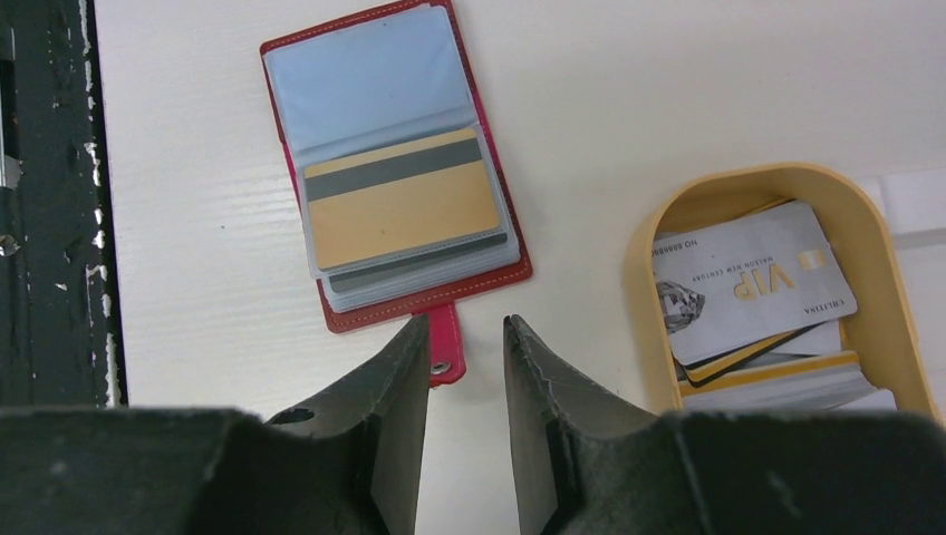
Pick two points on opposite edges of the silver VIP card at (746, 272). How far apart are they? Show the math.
Physical span ≈ 5.3 cm
Opposite edges: (731, 222), (767, 336)
Apparent span = √((767 − 731)² + (336 − 222)²) = 120 px
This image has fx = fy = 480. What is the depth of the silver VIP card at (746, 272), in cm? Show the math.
Distance from the camera = focal length × physical span ÷ apparent span = 480 × 5.3 ÷ 120 = 21.2 cm
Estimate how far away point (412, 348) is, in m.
0.11
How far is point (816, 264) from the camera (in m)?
0.22
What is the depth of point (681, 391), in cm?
21.1
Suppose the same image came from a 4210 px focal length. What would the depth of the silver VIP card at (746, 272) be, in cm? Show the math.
Distance from the camera = focal length × physical span ÷ apparent span = 4210 × 5.3 ÷ 120 = 185.9 cm
